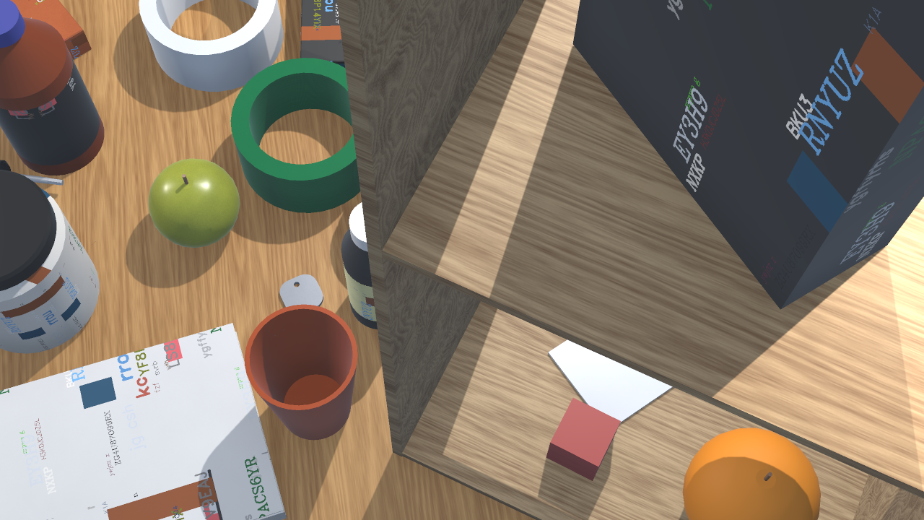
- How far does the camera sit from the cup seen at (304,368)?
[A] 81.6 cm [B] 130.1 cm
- A
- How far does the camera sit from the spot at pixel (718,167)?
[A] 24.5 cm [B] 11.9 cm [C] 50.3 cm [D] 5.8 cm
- C
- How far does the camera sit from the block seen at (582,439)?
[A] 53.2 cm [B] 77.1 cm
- B
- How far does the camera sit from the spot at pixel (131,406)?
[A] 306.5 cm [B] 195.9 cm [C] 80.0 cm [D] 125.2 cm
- C
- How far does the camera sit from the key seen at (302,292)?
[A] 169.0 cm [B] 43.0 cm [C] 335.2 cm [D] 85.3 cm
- D
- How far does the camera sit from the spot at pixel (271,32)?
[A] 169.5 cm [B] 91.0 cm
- B
